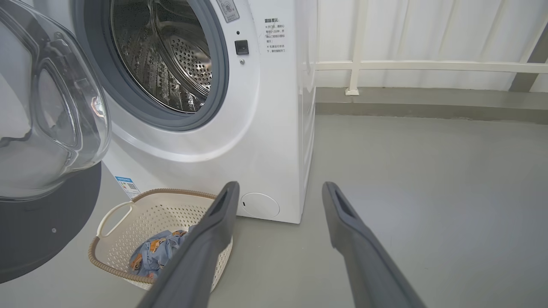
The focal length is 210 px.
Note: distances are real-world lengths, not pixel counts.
The straight-line distance between the spot at pixel x=185, y=156 and the spot at pixel x=339, y=269 is 16.9 inches.
Ranking the spot at pixel x=339, y=269 and the spot at pixel x=294, y=63 by depth, the farther comes out as the spot at pixel x=339, y=269.
The depth of the spot at pixel x=185, y=156 is 19.8 inches.
The depth of the spot at pixel x=441, y=72 is 39.5 inches.
Seen from the camera, the spot at pixel x=503, y=273 lies at a depth of 16.1 inches.
In the real scene, the spot at pixel x=503, y=273 and the spot at pixel x=295, y=135 are separated by 20.5 inches, point to point.
